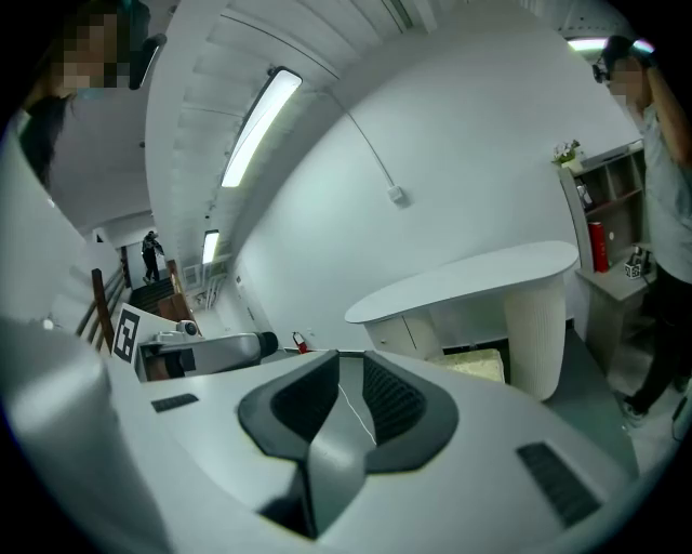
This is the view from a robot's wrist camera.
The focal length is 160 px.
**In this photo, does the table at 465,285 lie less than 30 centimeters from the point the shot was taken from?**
no

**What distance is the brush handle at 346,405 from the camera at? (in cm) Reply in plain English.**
I can't tell, because I don't see any brush handle.

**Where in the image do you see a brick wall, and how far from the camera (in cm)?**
I'd need a view that shows the brick wall, and this one doesn't.

